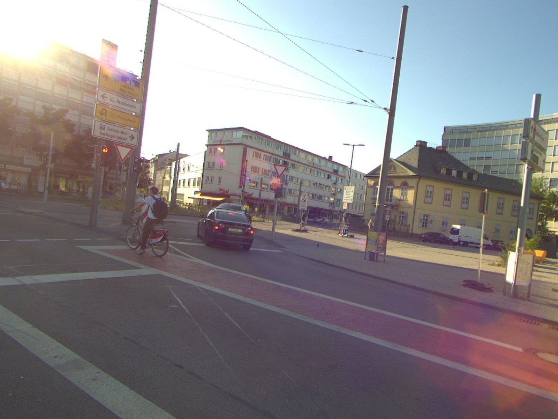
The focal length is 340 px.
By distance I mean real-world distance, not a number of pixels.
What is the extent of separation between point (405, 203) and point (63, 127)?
4671cm

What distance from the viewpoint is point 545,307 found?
8.62m

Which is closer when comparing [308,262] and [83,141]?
[308,262]

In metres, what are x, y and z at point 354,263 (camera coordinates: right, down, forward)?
(2.98, 2.05, 13.27)

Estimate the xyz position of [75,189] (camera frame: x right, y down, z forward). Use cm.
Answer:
(-2991, -287, 5294)

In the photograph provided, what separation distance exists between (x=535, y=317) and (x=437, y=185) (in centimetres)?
4691

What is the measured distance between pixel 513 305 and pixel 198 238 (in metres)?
11.9

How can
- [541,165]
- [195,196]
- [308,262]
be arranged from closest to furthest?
[541,165] < [308,262] < [195,196]

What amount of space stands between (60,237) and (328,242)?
16.5m

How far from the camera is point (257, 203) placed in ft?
220

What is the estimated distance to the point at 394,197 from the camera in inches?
2061

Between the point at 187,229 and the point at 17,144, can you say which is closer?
the point at 187,229

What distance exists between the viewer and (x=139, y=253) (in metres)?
9.27

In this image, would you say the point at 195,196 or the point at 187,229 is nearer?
the point at 187,229

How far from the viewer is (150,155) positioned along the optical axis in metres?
36.1

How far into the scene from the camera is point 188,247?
40.3 ft

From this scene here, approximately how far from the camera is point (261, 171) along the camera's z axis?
233 ft

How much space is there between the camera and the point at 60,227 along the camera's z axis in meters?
12.9

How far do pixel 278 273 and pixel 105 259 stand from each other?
4.15 metres

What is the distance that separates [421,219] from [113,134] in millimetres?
45077

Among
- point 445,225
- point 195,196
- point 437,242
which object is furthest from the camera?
point 195,196

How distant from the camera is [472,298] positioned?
8.76 m

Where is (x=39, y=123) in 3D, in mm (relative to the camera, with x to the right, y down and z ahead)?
(-28378, -9752, 43236)
